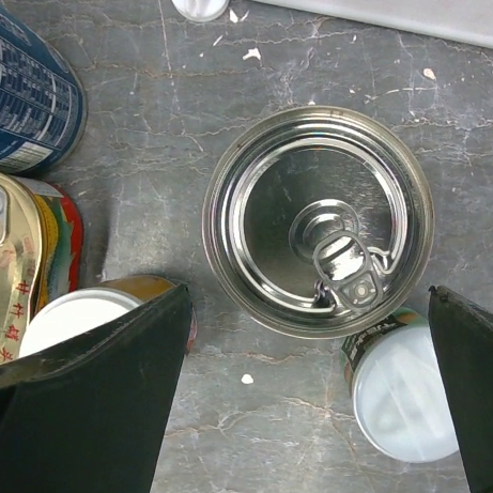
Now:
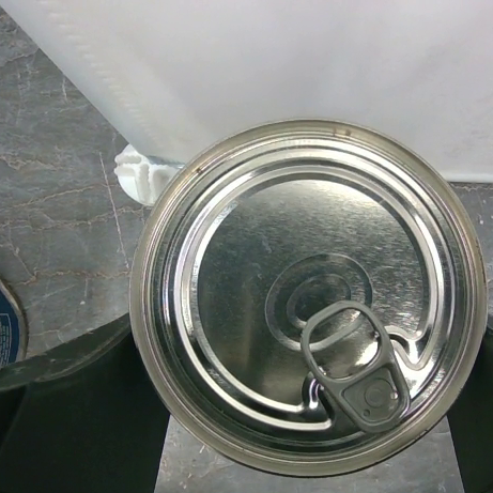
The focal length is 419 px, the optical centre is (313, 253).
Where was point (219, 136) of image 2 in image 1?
out of view
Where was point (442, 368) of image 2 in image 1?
moved
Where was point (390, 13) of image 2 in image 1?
out of view
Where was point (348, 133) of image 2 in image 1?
moved
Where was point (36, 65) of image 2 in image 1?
out of view
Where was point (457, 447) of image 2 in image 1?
on the gripper
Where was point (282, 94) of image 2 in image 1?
out of view
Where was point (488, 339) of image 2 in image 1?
on the gripper
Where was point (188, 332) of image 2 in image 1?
moved
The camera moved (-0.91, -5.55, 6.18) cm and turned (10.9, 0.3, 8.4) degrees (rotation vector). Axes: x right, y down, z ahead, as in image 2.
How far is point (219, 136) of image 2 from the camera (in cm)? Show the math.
Same point in image 1: out of view, so can't triangulate
Depth ≈ 16.3 cm
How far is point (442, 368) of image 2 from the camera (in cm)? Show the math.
Same point in image 1: it moved, so can't triangulate
Depth ≈ 9.8 cm
